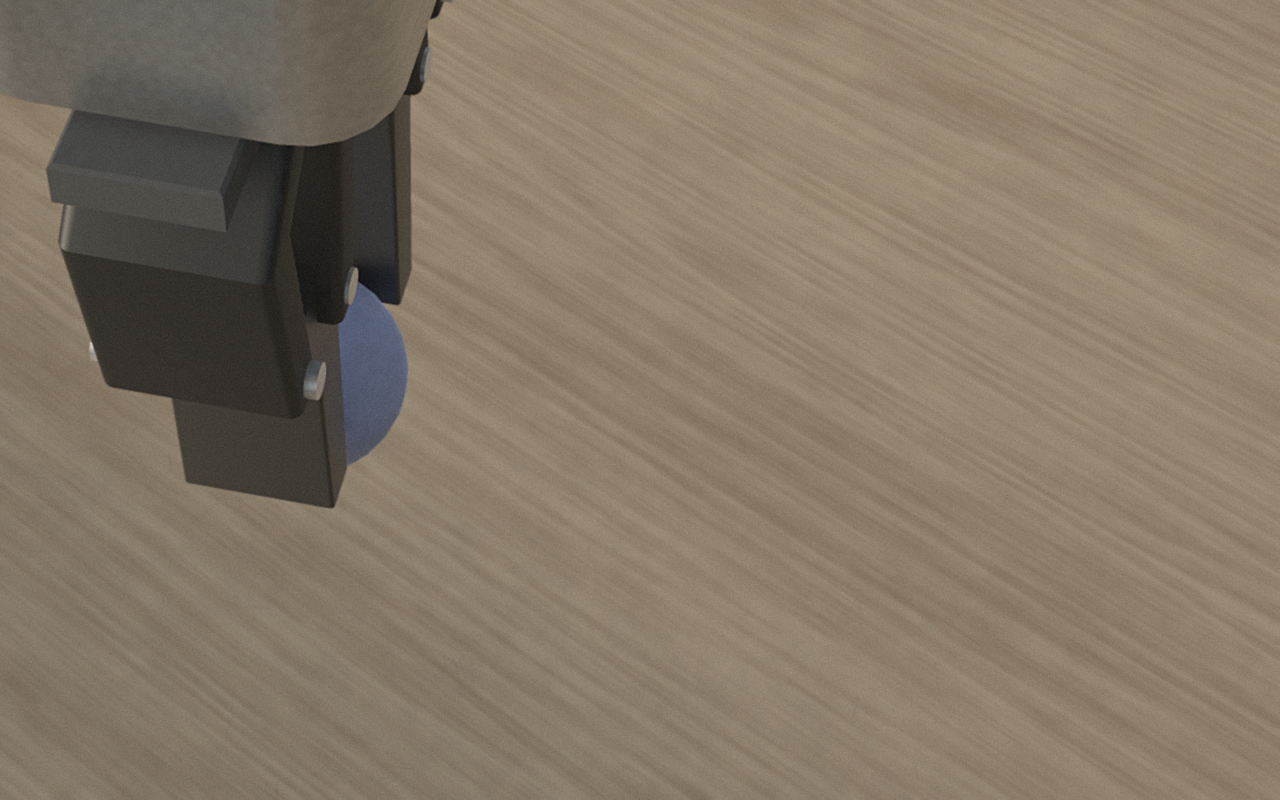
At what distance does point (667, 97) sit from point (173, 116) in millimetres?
1503

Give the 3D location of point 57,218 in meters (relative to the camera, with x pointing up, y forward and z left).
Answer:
(0.105, 1.711, 0.336)

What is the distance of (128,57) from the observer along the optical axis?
11.71 inches

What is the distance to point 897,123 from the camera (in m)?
1.777

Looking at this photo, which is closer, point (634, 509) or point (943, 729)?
point (943, 729)

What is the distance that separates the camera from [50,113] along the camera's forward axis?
1.785 metres

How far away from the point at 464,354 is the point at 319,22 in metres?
1.335

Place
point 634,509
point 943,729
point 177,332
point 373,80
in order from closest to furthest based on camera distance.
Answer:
point 373,80
point 177,332
point 943,729
point 634,509

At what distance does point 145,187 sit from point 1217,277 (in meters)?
1.421

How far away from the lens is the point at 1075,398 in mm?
1596

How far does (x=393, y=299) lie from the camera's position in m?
0.408

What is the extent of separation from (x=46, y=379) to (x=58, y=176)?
1.332 meters

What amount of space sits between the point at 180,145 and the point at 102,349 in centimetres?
4.2

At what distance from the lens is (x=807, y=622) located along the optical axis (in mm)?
1475

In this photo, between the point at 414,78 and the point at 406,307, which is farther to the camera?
the point at 406,307

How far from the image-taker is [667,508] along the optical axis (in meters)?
1.534

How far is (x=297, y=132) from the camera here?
0.302 metres

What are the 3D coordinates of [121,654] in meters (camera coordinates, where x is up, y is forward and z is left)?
(-0.125, 1.459, 0.255)

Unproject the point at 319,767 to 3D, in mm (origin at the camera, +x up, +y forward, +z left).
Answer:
(-174, 1405, 152)

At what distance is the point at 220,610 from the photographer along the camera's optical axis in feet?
4.859

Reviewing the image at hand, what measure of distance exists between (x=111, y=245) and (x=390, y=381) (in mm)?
80

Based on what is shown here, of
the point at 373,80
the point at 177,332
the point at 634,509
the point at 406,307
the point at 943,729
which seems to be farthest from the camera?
the point at 406,307
